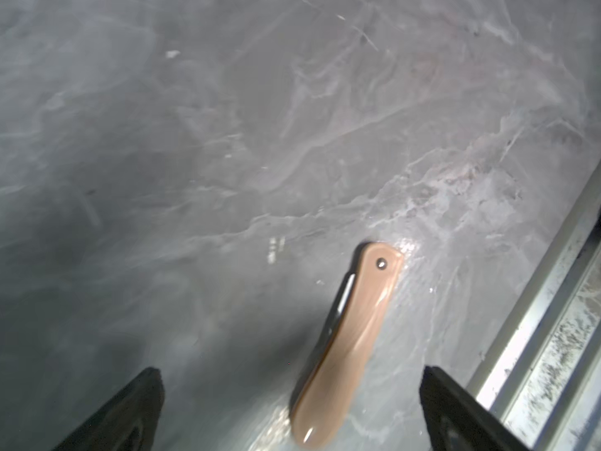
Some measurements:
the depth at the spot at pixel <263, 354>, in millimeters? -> Roughly 138 millimeters
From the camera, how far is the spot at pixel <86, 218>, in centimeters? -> Roughly 13.4 centimeters
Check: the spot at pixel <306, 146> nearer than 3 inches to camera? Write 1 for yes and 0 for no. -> 0
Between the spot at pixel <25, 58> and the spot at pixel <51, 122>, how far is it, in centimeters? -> Roughly 3.6 centimeters
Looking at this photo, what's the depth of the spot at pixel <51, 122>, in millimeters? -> Roughly 138 millimeters
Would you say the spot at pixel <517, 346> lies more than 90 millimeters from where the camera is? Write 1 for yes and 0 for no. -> 1
